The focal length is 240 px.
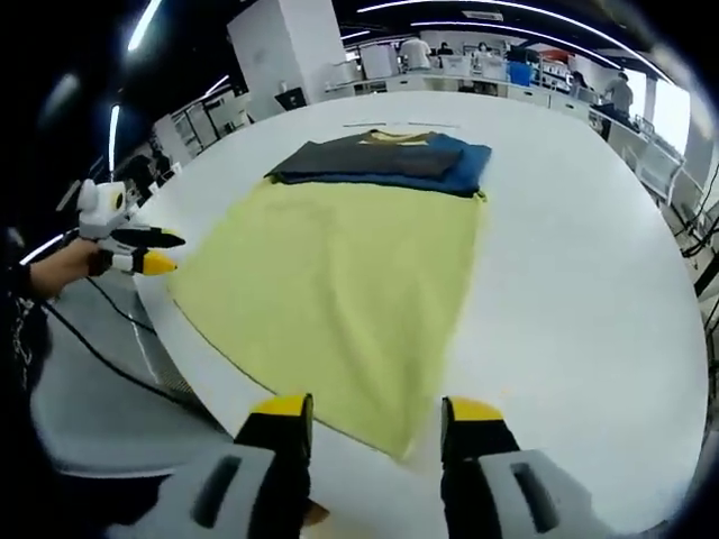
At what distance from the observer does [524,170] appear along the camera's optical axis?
0.244m

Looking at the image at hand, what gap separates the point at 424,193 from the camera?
236 mm

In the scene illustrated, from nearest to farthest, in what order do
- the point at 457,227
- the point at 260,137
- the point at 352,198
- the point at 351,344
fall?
the point at 351,344 < the point at 457,227 < the point at 352,198 < the point at 260,137

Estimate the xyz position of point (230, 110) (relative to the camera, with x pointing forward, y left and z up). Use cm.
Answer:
(379.6, 348.9, 438.1)

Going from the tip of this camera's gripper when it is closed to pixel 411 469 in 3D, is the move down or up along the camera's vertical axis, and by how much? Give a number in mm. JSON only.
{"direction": "down", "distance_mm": 42}

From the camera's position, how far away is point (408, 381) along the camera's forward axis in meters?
0.128

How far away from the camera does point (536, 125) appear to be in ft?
1.235

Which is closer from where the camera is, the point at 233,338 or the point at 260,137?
the point at 233,338

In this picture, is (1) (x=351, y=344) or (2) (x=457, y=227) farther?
(2) (x=457, y=227)

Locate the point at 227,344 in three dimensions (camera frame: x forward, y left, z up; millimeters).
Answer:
(169, 122, -47)

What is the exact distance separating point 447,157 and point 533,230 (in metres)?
0.159

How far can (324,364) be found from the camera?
145 mm

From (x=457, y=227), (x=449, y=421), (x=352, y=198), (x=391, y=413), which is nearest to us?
(x=449, y=421)

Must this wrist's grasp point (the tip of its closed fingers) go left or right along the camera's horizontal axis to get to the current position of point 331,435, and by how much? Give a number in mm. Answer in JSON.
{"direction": "left", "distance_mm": 35}

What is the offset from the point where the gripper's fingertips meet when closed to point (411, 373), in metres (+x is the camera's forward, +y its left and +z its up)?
(0.003, -0.012, 0.006)

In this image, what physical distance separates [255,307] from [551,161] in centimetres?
45.0

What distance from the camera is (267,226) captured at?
260mm

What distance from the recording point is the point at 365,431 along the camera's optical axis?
0.379ft

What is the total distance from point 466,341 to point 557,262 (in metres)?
0.113

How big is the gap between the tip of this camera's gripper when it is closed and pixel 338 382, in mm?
33

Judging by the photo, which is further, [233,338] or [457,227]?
[457,227]

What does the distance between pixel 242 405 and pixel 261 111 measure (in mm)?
3407

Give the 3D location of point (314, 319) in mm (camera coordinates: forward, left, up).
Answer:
(167, 42, -23)

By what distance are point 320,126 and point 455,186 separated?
1.757 feet

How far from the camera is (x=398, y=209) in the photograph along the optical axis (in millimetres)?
225

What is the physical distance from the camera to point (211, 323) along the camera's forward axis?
185mm

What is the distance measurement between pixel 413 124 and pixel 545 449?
55.4cm
